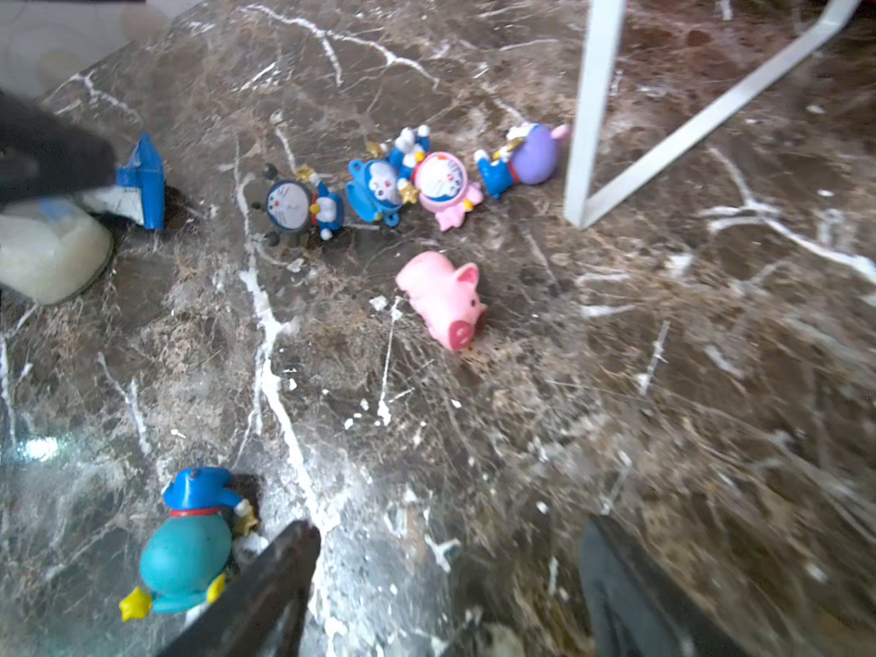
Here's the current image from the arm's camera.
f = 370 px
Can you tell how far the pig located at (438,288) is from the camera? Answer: Approximately 15.8 centimeters
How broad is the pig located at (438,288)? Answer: Approximately 3.0 centimeters
